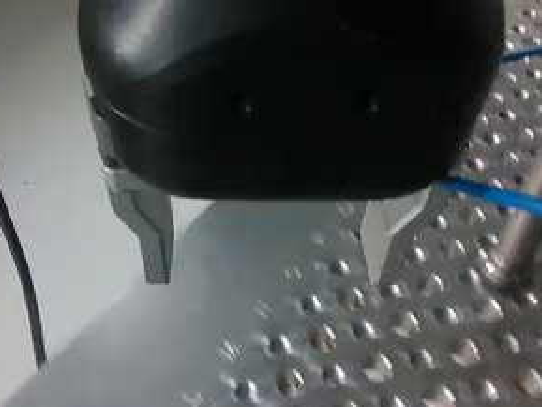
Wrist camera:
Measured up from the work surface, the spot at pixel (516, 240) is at 2.1 cm.
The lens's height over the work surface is 16.5 cm.
